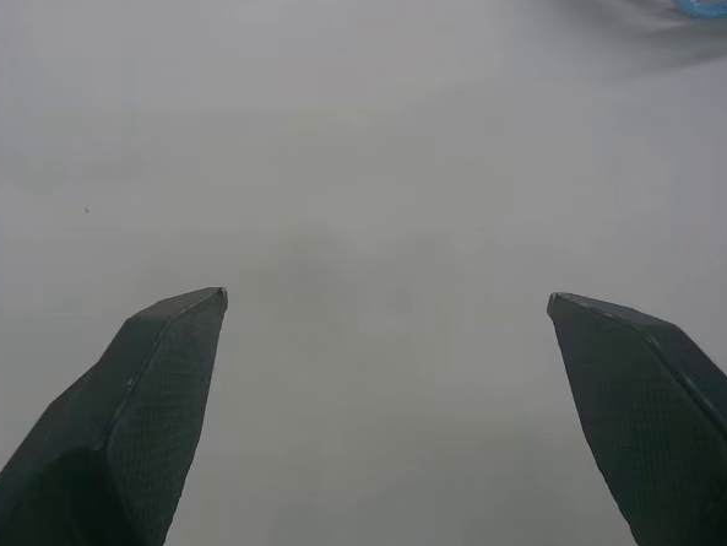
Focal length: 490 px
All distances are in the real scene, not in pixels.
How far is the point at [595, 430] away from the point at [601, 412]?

0.4 centimeters.

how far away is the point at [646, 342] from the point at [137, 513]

7.4 centimeters.

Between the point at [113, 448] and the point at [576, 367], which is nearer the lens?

The point at [113, 448].

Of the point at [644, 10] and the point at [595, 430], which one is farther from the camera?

The point at [644, 10].

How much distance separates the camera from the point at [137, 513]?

6.2 centimeters.

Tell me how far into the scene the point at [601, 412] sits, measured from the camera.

8.0 centimeters.

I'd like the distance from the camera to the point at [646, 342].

7.0 centimeters.

